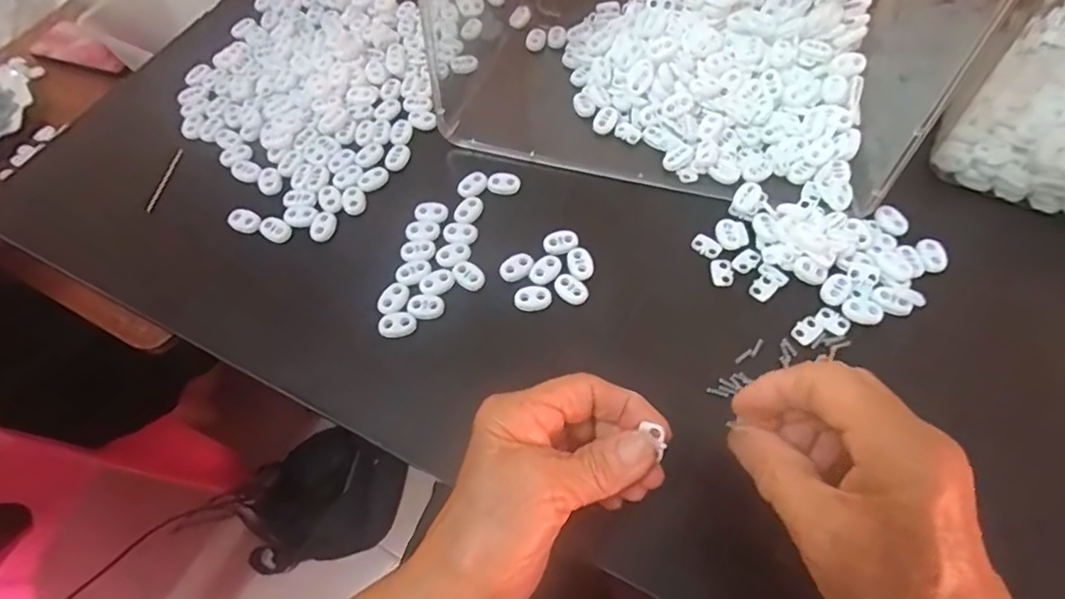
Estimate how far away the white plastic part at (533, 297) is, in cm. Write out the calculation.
Opposite edges: (513, 298), (552, 298)
Physical size ≈ 2.4 cm
Size in pixels = 552 - 513 = 39 px
Focal length ≈ 560 px
Distance from the camera = focal length × physical size / size in pixels = 560 × 2.4 / 39 = 34.5 cm
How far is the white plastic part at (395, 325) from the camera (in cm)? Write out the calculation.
Opposite edges: (377, 328), (417, 321)
Physical size ≈ 2.5 cm
Size in pixels = √((417 - 377)² + (328 - 321)²) = 41 px
Distance from the camera = focal length × physical size / size in pixels = 560 × 2.5 / 41 = 34.1 cm
